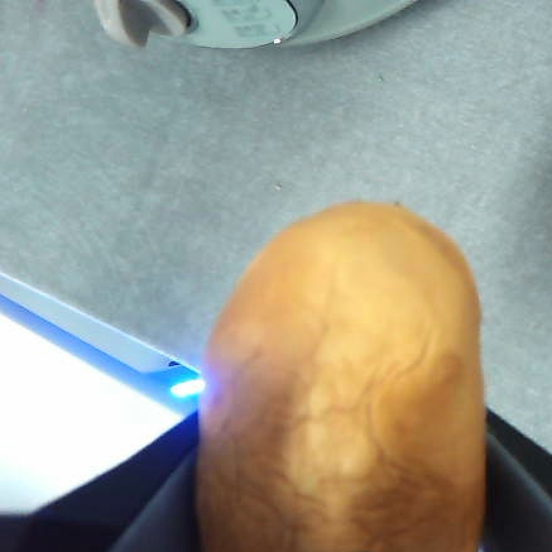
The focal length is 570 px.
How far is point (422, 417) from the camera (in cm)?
8.7
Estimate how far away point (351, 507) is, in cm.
8.2
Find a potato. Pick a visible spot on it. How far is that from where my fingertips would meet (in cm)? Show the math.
Where the fingertips would meet: at (356, 438), depth ≈ 12.3 cm
Potato: at (344, 329), depth ≈ 8.7 cm
Ahead = object depth - fingertip depth = 8.7 - 12.3 = -3.6 cm
Right of the fingertips ≈ -0.2 cm
Down from the fingertips ≈ -2.5 cm
Distance = √(ahead² + right² + down²) = √((-3.6)² + (-0.2)² + (-2.5)²) = 4.4 cm
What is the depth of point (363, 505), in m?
0.083
